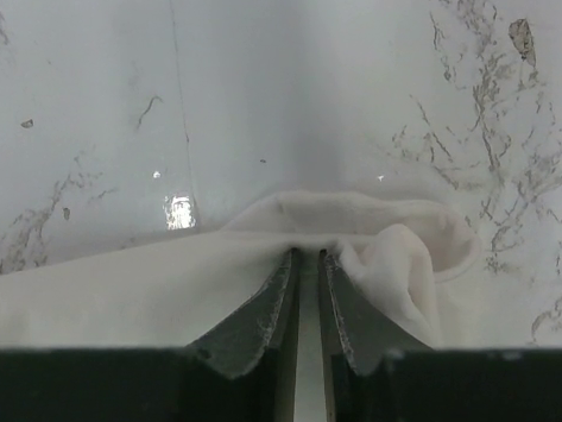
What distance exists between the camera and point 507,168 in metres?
0.15

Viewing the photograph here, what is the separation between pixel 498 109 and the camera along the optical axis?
14.6cm

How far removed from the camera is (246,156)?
154 mm

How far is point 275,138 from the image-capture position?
15.3cm

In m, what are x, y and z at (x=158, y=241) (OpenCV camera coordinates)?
(-0.041, 0.010, 0.160)

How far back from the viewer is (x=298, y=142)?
15.3 cm

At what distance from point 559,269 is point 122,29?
0.17m

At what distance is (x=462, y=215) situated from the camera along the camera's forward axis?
0.15 meters

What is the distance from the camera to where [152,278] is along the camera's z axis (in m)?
0.15

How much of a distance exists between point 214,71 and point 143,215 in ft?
0.17

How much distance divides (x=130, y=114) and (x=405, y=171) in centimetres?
9.3

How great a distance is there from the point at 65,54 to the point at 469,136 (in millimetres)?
135

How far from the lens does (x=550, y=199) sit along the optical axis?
14.9 cm

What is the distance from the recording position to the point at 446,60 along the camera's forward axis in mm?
146

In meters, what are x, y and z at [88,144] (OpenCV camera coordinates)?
(-0.064, -0.022, 0.158)

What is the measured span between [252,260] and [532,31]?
0.12 meters

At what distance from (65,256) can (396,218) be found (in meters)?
0.11

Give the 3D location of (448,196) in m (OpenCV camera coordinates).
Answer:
(0.056, -0.005, 0.151)
